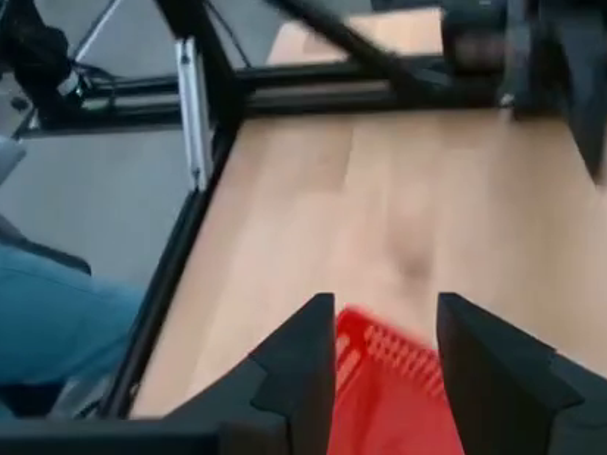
| point (190, 267) z distance from camera | 18.9 in |
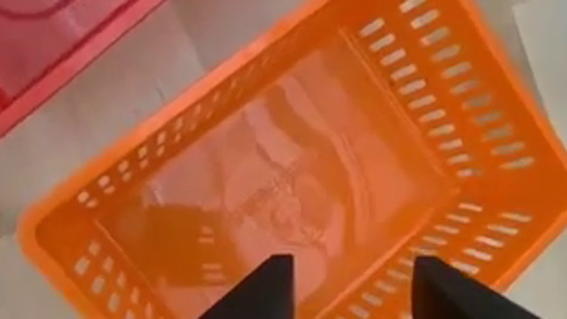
| point (478, 242) z distance from camera | 8.6 in |
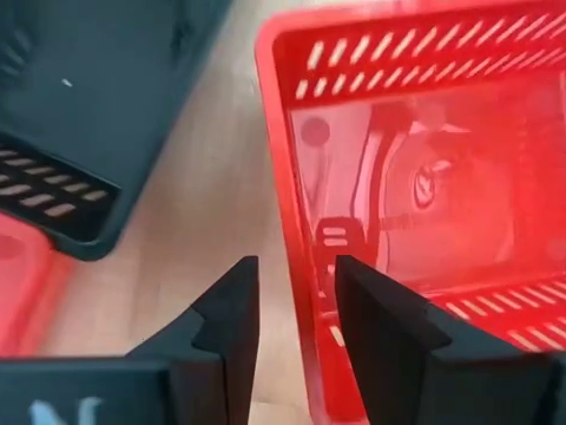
| point (416, 399) z distance from camera | 2.5 in |
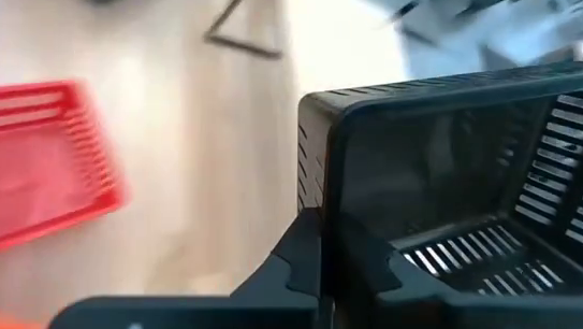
| point (423, 160) z distance from camera | 6.3 in |
